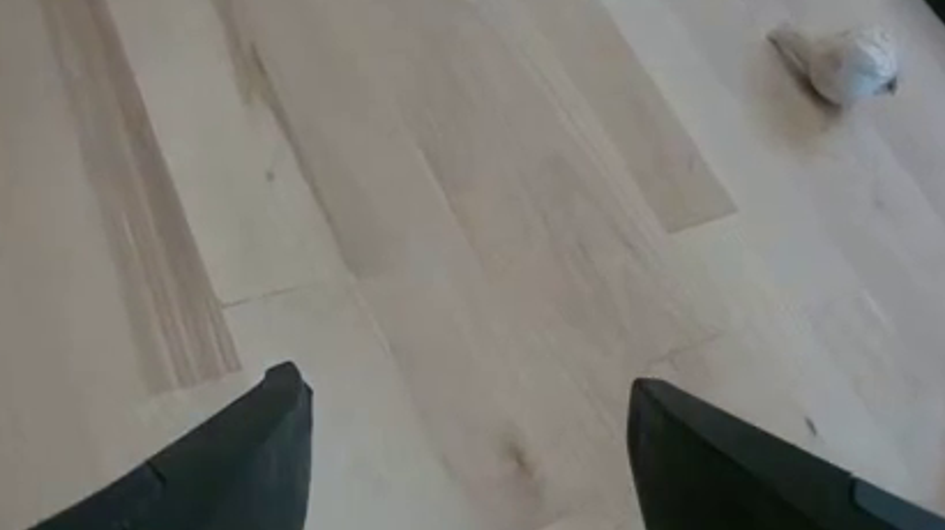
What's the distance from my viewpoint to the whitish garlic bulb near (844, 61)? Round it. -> around 38 centimetres
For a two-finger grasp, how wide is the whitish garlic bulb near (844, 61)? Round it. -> around 3 centimetres
